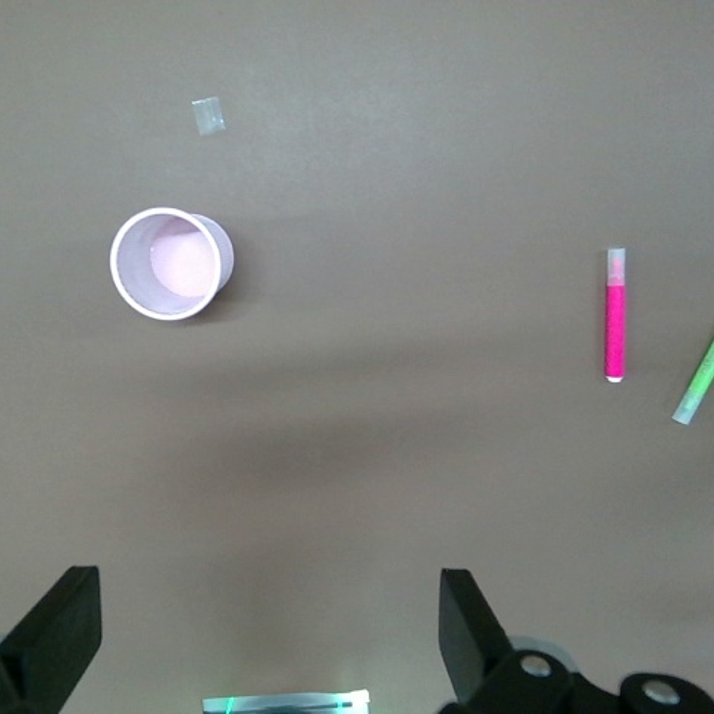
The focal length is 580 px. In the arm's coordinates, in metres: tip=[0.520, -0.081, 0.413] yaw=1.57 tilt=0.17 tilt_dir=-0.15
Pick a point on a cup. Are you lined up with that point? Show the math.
Cup: pixel (173, 256)
Going straight down, the gripper lands at: (308, 317)
Error right in the image ≈ -0.128 m
Error up in the image ≈ 0.061 m
Image right, in the arm's axes = (cos(yaw), sin(yaw)) = (cos(1.57), sin(1.57)) = (0.001, 1.000)
Image up, in the arm's axes = (-sin(yaw), cos(yaw)) = (-1.000, 0.001)
Move = error right × image right + error up × image up = -0.128 × (0.001, 1.000) + 0.061 × (-1.000, 0.001) = (-0.061, -0.128) m
New position = tip + move = (0.520, -0.081) + (-0.061, -0.128) = (0.459, -0.209) m
Length of the move = √((-0.061)² + (-0.128)²) = 0.142 m
Lined up (within 0.02 m)? 0.142 ≥ 0.02, so no
